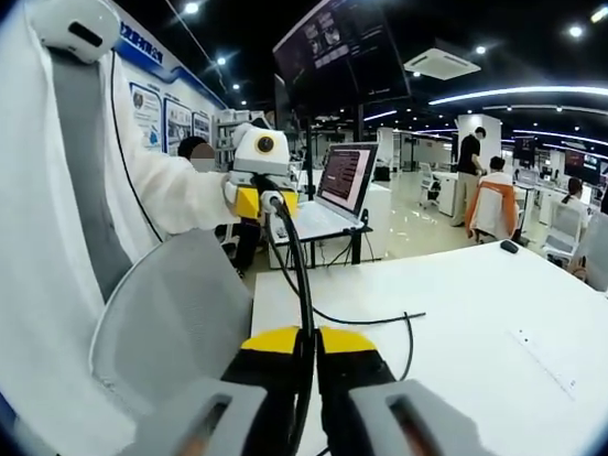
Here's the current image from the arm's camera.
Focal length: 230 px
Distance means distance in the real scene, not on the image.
Question: Work out how far the spot at pixel x=418, y=267 is from the spot at pixel x=358, y=142.
Answer: approx. 17.9 inches

Question: Estimate how far the spot at pixel x=435, y=159 lies from the spot at pixel x=486, y=86 in the physical scene.
Answer: approx. 99.3 inches

Question: I want to know how far the spot at pixel x=405, y=250 is from the camera.
Answer: approx. 103.8 inches

Question: camera to the spot at pixel x=486, y=86 distance pls
Answer: approx. 109.1 inches

Question: What depth does the camera see the spot at pixel x=435, y=159 at?
Answer: approx. 200.9 inches

